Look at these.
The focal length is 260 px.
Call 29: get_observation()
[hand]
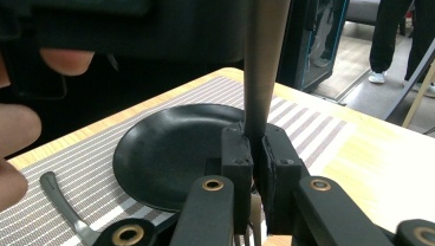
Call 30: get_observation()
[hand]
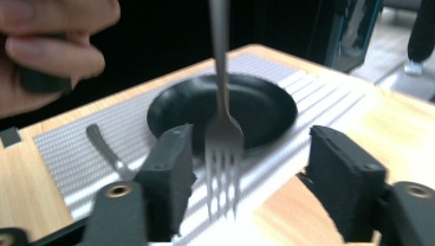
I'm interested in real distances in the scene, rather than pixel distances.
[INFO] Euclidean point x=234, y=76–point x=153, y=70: 0.85 m.
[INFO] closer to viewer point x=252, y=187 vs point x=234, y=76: Point x=252, y=187.
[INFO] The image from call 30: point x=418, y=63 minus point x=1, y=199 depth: 1.58 m.
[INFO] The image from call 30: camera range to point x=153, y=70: 1.21 m.
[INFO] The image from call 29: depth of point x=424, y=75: 1.36 m.
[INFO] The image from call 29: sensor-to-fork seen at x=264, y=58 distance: 0.06 m.
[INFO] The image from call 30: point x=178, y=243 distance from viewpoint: 0.23 m.
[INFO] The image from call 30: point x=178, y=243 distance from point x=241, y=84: 0.28 m.
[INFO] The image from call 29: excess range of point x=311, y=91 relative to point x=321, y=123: 1.47 m.
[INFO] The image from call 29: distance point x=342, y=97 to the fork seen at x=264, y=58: 1.97 m.
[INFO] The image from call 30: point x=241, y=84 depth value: 0.44 m.
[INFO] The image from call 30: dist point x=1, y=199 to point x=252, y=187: 0.28 m.
